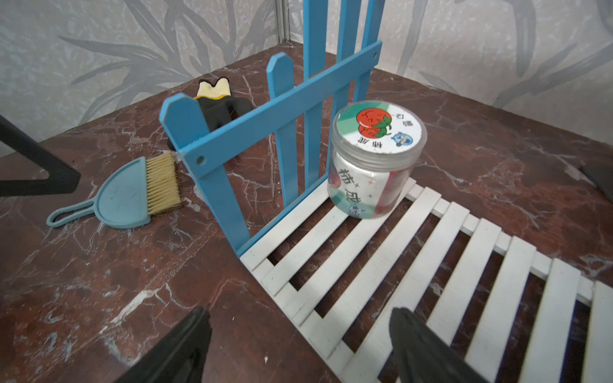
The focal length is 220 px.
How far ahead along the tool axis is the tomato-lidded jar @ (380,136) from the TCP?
12.7 cm

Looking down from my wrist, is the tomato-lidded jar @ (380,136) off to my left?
no

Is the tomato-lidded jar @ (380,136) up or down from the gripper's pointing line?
up

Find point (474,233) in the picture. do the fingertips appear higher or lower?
lower

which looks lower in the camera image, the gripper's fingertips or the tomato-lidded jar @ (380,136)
the gripper's fingertips

